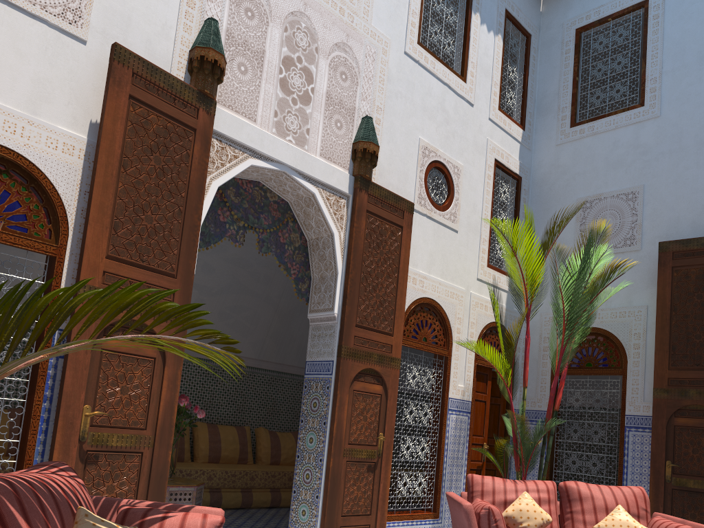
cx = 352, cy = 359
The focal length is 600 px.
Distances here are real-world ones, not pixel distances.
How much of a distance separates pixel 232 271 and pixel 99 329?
13.7 ft

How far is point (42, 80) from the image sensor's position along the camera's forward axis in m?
2.64

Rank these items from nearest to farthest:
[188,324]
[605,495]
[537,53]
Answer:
[188,324] → [605,495] → [537,53]

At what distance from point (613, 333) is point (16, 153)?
4.31 meters

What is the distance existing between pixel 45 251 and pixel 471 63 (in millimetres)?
3866

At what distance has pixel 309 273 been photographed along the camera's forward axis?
13.4 feet

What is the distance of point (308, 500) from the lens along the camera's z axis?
382 centimetres

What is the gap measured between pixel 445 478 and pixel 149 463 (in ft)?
8.16

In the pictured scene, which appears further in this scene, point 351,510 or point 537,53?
point 537,53

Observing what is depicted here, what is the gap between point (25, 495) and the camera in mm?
1679

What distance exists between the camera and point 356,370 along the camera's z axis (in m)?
3.90

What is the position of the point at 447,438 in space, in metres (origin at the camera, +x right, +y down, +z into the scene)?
(0.75, 0.62, 4.69)

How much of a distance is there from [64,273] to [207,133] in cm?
106

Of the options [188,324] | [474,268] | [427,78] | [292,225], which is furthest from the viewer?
[474,268]

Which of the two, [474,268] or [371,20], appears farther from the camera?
[474,268]

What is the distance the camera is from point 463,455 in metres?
4.83

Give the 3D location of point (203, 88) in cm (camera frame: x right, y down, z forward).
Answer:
(-76, -140, 311)

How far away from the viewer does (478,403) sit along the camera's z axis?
16.6 feet

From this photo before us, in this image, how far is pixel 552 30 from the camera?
227 inches

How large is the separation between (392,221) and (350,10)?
140 centimetres

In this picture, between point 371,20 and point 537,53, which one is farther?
point 537,53

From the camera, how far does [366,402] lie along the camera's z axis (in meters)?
3.98

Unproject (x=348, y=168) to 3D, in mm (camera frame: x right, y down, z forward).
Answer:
(-20, -1257, 3961)
